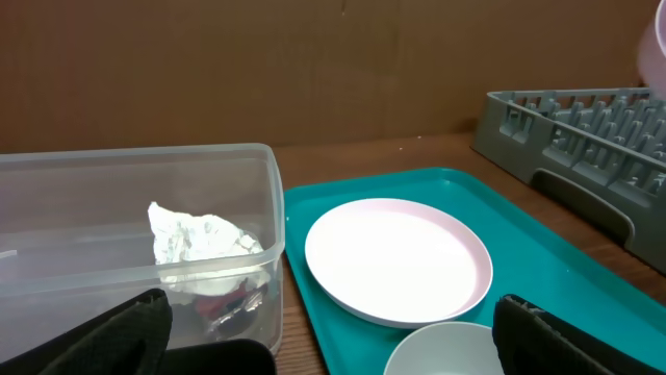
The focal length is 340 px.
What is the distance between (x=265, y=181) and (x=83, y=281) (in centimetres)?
18.9

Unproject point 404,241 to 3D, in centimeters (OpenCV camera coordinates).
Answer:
(7.9, 5.9, 38.3)

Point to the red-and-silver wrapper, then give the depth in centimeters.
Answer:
(234, 305), 22.7 centimeters

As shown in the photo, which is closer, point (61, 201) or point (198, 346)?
point (198, 346)

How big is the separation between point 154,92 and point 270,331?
0.43m

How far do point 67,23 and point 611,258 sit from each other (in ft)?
2.45

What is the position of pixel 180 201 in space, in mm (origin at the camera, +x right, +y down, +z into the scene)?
(-168, 14, 368)

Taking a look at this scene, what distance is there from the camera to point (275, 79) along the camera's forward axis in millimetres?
560

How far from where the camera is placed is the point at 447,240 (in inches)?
15.04

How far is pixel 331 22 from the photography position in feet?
1.77

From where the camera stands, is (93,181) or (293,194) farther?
(293,194)

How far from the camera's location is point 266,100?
572mm

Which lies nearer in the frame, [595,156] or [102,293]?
[102,293]

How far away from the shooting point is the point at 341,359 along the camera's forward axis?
260 mm

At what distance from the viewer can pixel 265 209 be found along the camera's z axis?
37.8 centimetres

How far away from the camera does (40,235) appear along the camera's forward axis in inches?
13.85

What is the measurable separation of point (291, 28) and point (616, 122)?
1.955 feet

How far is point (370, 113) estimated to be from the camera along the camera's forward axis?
0.64 meters
